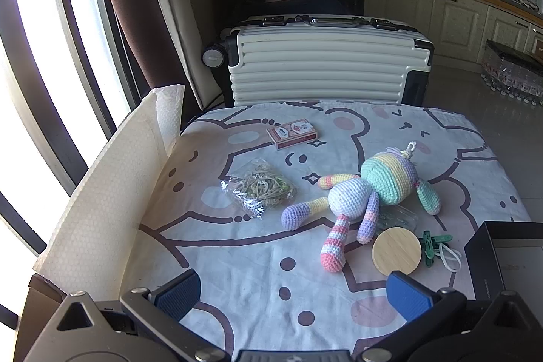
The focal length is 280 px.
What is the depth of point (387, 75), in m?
0.582
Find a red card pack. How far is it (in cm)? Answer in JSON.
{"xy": [292, 134], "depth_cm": 54.2}
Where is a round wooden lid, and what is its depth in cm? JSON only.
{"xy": [397, 252], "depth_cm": 35.5}
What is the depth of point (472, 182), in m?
0.466
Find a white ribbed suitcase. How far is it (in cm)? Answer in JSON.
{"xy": [324, 64], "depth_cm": 56.9}
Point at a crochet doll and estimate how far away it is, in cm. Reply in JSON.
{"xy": [364, 193], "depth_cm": 38.6}
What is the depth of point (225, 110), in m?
0.642
